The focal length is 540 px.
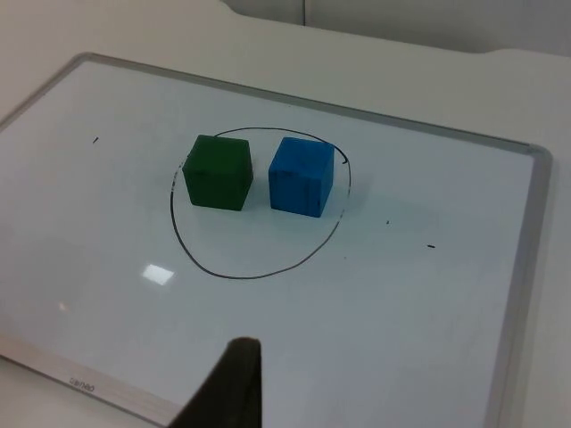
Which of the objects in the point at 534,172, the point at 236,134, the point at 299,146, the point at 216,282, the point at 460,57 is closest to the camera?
the point at 216,282

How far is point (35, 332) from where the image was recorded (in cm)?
44.6

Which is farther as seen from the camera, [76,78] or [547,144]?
[76,78]

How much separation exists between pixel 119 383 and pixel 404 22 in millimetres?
595

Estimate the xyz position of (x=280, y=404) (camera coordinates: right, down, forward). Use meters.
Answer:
(-0.003, 0.126, 0.393)

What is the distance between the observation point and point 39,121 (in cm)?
63.6

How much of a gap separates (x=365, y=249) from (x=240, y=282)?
0.376 feet

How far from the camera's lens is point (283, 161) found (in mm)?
488

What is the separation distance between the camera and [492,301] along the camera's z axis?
0.441 meters

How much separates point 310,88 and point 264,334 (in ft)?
1.119

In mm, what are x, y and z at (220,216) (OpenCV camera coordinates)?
(-61, -13, 521)

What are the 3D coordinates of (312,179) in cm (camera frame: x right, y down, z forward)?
(2.5, -4.4, 47.5)

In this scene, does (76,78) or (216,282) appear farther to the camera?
(76,78)

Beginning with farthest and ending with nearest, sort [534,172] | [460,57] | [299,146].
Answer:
[460,57] > [534,172] > [299,146]

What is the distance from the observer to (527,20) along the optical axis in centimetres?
68.3

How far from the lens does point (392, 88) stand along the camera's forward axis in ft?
2.117

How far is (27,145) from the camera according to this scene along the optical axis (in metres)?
0.608

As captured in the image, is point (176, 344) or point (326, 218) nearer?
point (176, 344)

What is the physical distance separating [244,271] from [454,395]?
195 millimetres

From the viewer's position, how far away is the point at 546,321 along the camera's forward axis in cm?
42.8

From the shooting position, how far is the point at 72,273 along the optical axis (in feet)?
1.589

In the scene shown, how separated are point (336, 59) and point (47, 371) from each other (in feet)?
1.612

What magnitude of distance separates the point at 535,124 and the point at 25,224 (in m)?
0.533
